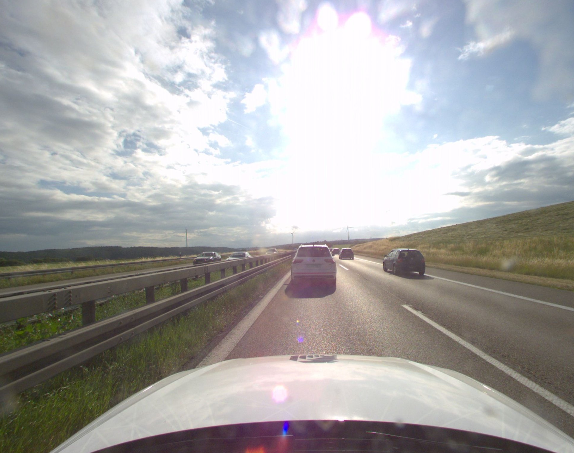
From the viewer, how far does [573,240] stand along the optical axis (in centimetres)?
2482

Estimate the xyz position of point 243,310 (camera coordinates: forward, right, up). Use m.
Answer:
(7.14, -1.05, -2.06)

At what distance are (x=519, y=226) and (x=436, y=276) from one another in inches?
2021

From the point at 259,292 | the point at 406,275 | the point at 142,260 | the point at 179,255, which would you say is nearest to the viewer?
the point at 259,292

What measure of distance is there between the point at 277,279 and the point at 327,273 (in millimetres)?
3858

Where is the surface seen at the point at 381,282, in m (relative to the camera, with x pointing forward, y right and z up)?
(11.82, 3.98, -2.33)

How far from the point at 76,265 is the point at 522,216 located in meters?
89.0

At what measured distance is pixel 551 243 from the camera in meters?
26.5

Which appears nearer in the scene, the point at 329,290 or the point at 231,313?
the point at 231,313

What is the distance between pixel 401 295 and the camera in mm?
8522

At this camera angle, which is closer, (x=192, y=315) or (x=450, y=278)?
(x=192, y=315)

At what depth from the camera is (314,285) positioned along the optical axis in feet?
37.2

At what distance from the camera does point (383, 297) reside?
829 cm

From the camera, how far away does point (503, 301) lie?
727 cm

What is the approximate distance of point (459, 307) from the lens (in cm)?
681

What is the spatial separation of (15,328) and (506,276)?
55.4 feet

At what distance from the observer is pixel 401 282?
1180 centimetres

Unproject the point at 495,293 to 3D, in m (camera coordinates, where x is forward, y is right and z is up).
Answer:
(8.63, 6.64, -2.10)

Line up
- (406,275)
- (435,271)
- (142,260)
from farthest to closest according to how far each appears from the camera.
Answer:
(142,260) > (435,271) > (406,275)

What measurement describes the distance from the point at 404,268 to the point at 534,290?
582 centimetres

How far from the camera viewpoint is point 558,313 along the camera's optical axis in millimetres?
5853

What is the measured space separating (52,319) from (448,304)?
25.5 feet

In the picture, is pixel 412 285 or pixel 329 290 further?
pixel 412 285
